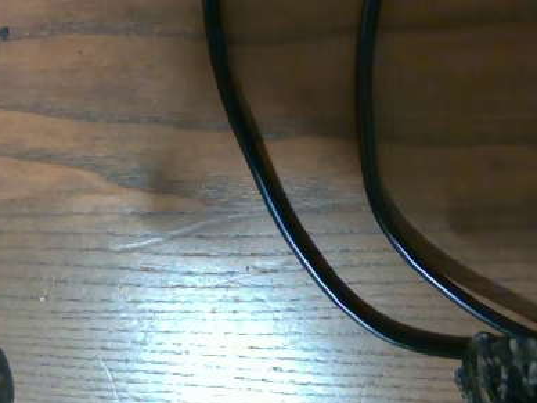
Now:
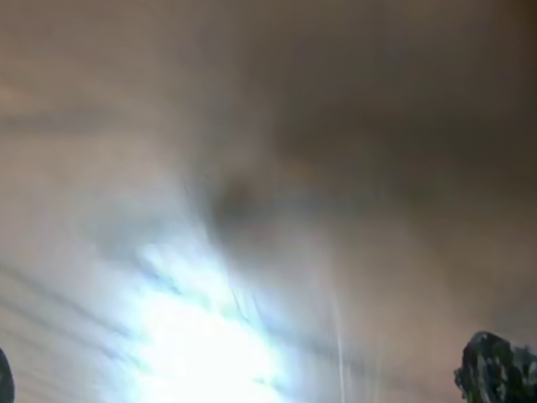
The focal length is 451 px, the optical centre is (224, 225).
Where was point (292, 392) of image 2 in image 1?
out of view
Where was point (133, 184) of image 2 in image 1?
out of view
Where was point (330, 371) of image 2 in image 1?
out of view
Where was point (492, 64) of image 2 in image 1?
out of view
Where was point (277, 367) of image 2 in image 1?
out of view
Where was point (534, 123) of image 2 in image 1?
out of view
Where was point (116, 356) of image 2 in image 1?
out of view
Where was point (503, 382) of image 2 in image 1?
on the gripper
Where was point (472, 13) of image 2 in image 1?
out of view
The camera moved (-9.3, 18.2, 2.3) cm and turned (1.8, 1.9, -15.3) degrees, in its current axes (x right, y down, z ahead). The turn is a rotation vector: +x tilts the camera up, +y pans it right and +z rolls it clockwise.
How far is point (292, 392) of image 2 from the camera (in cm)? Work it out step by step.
Match in image 1: out of view, so can't triangulate
Estimated depth ≈ 16.4 cm
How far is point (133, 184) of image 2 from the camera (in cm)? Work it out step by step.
Match in image 1: out of view, so can't triangulate
Estimated depth ≈ 16.4 cm
